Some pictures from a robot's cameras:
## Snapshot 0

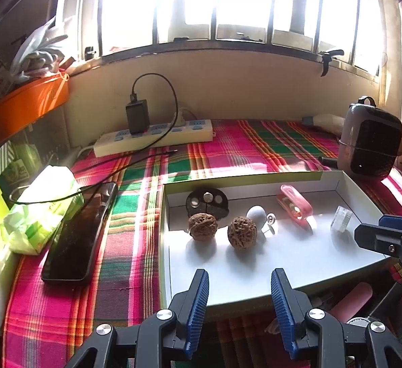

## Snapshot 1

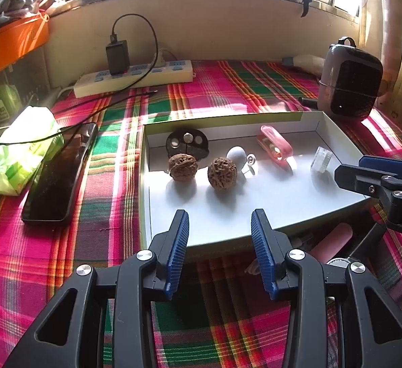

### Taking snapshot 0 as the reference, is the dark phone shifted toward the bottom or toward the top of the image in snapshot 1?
Toward the top

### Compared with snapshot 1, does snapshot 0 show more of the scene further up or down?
Up

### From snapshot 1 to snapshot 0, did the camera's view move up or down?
Up

